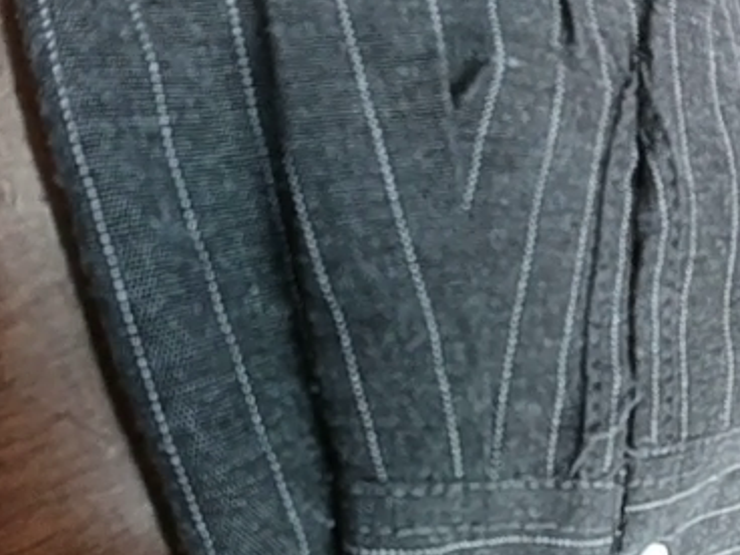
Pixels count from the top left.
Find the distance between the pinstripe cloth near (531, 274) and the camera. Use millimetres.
87

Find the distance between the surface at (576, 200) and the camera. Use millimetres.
90

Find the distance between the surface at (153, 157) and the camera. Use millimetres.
67

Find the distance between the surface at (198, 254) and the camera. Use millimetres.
70

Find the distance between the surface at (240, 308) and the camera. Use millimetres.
73

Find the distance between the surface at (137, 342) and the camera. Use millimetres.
68

